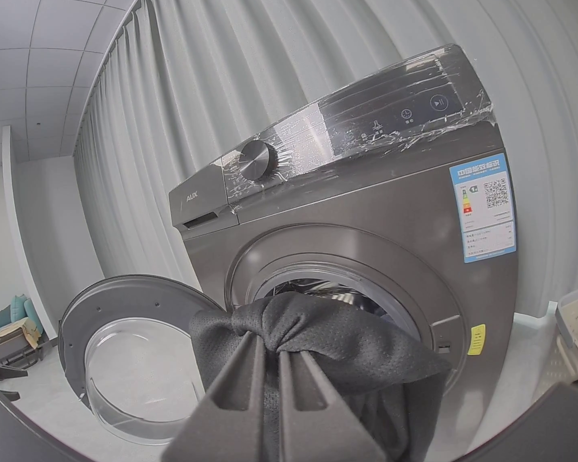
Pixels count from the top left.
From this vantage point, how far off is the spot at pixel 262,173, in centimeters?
Somewhere near 27.8 cm.
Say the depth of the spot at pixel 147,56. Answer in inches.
The depth is 40.9 in.
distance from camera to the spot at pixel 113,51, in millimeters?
About 1279 mm.
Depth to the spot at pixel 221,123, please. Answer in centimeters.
It's about 94.5 cm away.
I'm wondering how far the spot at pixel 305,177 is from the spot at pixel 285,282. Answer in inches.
Around 7.1 in, point to point.
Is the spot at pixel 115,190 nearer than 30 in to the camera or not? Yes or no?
No.
